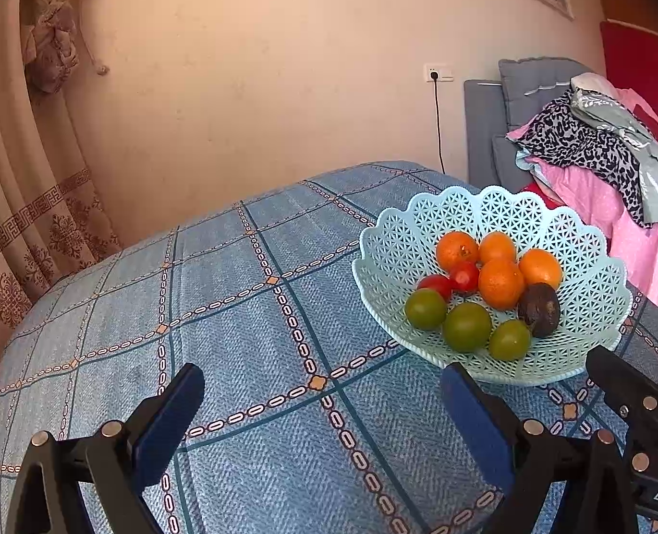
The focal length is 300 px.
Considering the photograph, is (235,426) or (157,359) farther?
(157,359)

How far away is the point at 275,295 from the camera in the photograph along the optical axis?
0.902 ft

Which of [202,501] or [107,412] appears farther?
[107,412]

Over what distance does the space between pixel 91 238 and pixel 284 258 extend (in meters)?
0.986

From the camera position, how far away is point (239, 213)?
46.2 centimetres

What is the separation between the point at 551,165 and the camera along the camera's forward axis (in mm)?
976

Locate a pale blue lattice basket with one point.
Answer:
(396,256)

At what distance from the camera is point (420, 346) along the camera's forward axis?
0.481 feet

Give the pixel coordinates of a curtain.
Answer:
[11, 199]

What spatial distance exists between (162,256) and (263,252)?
17.5cm

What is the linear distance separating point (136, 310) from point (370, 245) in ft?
0.877

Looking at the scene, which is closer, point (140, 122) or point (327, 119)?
point (140, 122)

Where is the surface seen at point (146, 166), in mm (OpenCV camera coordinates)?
(-669, -385, 901)

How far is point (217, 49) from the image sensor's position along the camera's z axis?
79.2 centimetres

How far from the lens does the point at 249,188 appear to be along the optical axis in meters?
1.105

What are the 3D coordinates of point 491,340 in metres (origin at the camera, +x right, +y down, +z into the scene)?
(0.108, 0.047, 0.170)

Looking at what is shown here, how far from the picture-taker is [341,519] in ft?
0.378

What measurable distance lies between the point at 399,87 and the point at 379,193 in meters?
1.018

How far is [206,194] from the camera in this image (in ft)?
3.436

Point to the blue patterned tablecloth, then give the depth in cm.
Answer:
[237, 315], 26.3 cm
